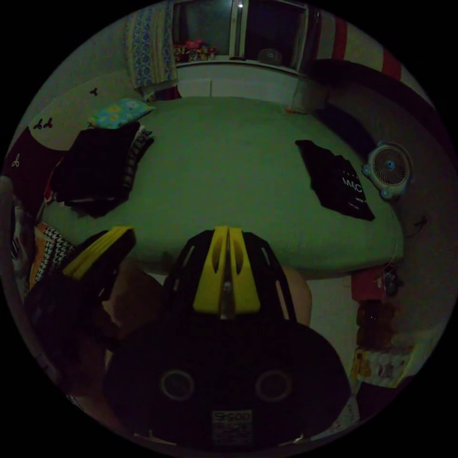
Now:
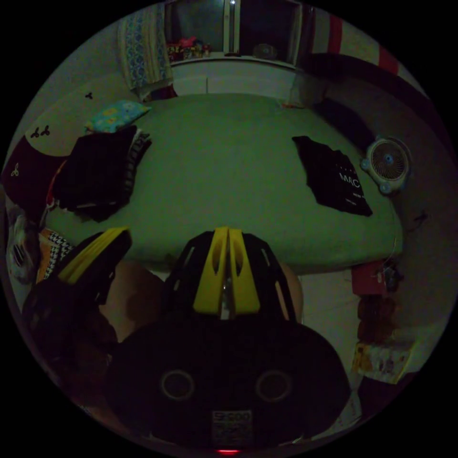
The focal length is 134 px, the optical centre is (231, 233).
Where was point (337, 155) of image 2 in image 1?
[339, 160]
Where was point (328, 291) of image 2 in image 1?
[327, 297]
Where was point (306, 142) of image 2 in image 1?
[309, 146]
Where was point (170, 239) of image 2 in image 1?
[169, 238]
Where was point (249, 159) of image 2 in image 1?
[252, 160]
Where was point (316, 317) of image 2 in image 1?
[315, 322]
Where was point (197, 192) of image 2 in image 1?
[199, 190]
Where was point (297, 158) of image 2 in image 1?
[301, 161]
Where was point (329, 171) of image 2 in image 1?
[332, 175]
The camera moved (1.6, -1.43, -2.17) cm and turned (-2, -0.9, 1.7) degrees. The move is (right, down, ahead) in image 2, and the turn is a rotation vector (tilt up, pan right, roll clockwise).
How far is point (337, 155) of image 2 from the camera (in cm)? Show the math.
Match in image 1: (339, 160)
Lens distortion: too large to triangulate
Depth by eye ≈ 68.6 cm
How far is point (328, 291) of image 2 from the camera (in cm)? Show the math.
Match in image 1: (327, 297)
Lens distortion: too large to triangulate
Depth by eye ≈ 113.9 cm
